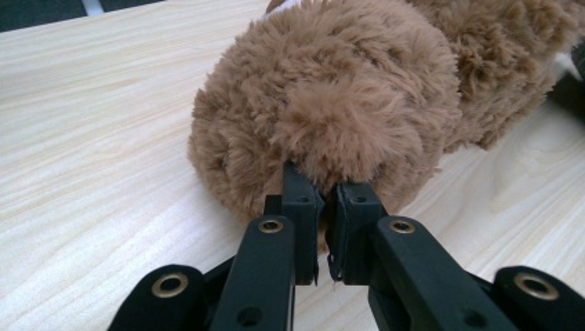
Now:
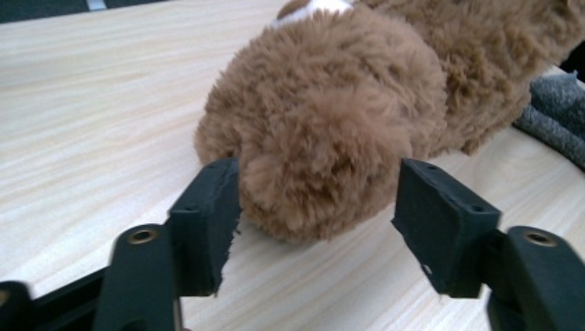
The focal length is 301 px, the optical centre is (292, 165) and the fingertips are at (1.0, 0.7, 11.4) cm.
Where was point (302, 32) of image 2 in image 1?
[289, 21]
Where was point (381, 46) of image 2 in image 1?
[378, 28]
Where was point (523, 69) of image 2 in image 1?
[548, 44]
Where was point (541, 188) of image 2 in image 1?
[569, 182]
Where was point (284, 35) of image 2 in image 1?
[270, 26]
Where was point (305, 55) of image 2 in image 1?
[293, 46]
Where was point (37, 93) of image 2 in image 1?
[24, 106]
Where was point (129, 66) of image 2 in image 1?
[120, 73]
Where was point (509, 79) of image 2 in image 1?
[533, 56]
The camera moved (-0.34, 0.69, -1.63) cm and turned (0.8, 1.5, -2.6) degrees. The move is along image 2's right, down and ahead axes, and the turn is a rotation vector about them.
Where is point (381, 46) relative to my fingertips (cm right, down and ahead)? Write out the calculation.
Match in image 1: (378, 28)
Lens distortion: small
With the camera's turn undone = (378, 28) rotated by (-0.8, -1.5, 2.6) degrees = (375, 38)
Shift in y = 38 - 46 = -8 px, too small to triangulate
Depth: about 13.8 cm
Right of the camera = (x - centre x) * depth / focal length = (381 - 292) * 13.8 / 301 = 4.1 cm
Down from the camera = (y - centre y) * depth / focal length = (46 - 165) * 13.8 / 301 = -5.5 cm
Offset = (right, down, depth) - fingertips = (4.1, -5.5, 13.8) - (1.0, 0.7, 11.4) = (3.1, -6.2, 2.4) cm
If I closed now, would that point be between the fingertips? no
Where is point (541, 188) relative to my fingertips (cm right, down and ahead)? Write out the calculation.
Match in image 1: (569, 182)
Lens distortion: small
With the camera's turn undone = (569, 182) rotated by (-0.8, -1.5, 2.6) degrees = (554, 198)
Shift in x = 554 - 541 = 13 px
Pixels from centre = 554 - 292 = 262 px
Depth = (focal length * move right - pixels from centre * move ahead) / shift = (301 * (-0.34) - 262 * (-1.63)) / 13 = (-102.34 - (-427.06)) / 13 = 324.72 / 13 = 25.0 cm
Right of the camera: about 21.0 cm
Down from the camera: about 1.9 cm
Offset = (right, down, depth) - fingertips = (21.0, 1.9, 25.0) - (1.0, 0.7, 11.4) = (20.0, 1.2, 13.6) cm
If I closed now, would that point be between the fingertips? no
